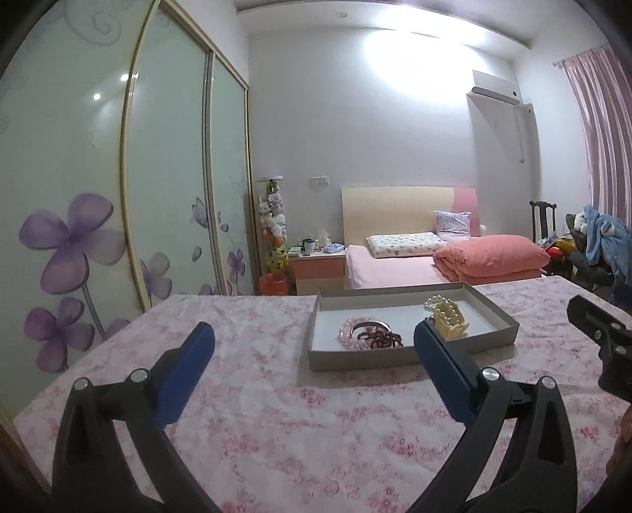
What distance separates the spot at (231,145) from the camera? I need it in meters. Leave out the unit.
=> 1.82
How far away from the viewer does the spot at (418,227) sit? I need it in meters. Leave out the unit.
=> 2.21
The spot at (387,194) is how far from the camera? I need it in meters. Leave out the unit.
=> 2.19
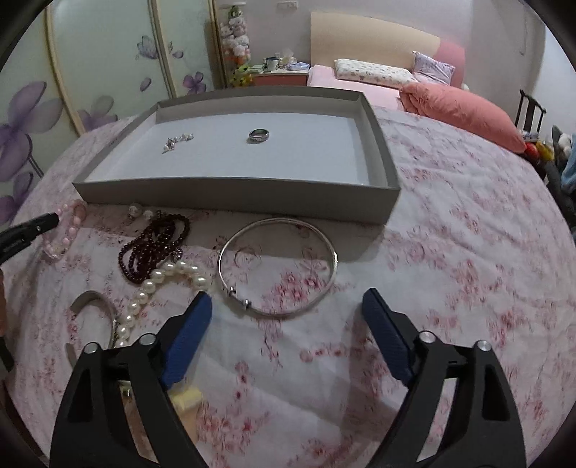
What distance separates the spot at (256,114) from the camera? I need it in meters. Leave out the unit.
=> 0.26
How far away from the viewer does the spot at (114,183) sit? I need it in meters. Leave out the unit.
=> 0.15
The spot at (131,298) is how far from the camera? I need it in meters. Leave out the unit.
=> 0.12
